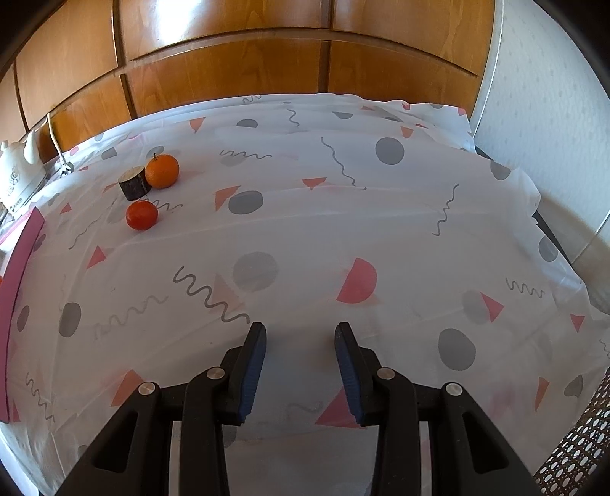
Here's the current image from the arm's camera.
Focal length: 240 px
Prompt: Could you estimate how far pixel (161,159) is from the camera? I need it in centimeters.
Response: Close to 19.7 centimeters.

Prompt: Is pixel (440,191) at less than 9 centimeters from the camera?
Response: No

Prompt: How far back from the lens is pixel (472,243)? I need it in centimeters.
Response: That's 17.6 centimeters.

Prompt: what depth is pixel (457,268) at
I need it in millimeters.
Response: Roughly 160 millimeters.

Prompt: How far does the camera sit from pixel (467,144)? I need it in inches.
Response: About 12.1 inches.

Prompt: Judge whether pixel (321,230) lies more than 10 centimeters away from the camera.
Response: Yes

